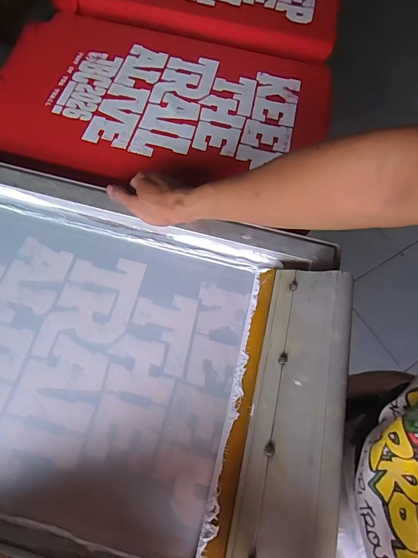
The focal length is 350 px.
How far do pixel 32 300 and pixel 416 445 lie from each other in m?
0.447

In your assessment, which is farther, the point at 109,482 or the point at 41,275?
the point at 41,275

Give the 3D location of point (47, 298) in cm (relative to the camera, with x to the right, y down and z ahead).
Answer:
(-21.6, 2.6, 46.8)

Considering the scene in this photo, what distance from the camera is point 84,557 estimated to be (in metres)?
0.353

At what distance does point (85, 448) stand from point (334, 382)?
0.286 metres

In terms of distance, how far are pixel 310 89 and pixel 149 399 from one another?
645 millimetres

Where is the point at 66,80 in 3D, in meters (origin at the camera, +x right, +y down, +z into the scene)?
(-0.268, -0.373, 0.655)

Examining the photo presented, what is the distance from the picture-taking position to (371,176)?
29.5 cm

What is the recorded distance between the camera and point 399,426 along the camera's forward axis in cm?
30.0

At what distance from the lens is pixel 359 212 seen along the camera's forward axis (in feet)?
1.054

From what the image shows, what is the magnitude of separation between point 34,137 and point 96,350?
0.394 metres

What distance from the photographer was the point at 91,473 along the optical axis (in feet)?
1.263

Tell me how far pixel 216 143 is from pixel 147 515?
1.801 ft

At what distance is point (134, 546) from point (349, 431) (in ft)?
0.853

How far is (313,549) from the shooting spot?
1.078 ft

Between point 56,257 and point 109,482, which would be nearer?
point 109,482

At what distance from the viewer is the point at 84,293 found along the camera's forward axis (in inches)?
18.66

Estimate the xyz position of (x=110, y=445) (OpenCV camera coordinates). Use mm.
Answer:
(-111, 187, 399)

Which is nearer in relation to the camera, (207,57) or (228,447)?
(228,447)

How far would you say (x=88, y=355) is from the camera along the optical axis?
440 mm

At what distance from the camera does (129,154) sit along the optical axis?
592mm

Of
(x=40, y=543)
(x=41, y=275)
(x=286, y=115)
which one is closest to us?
(x=40, y=543)

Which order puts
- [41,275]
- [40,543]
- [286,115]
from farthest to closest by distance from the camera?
[286,115]
[41,275]
[40,543]
